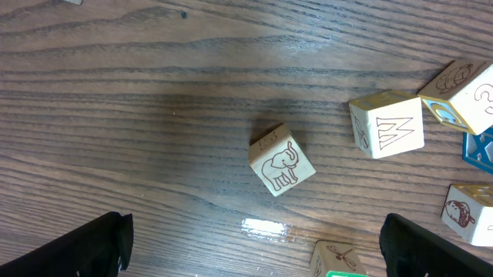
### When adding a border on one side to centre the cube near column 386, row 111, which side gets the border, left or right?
right

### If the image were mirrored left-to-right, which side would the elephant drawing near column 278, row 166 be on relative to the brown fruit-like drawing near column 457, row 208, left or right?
right

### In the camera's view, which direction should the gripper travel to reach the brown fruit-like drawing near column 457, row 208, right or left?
right

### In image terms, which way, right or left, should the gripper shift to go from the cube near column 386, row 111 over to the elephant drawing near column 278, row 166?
left

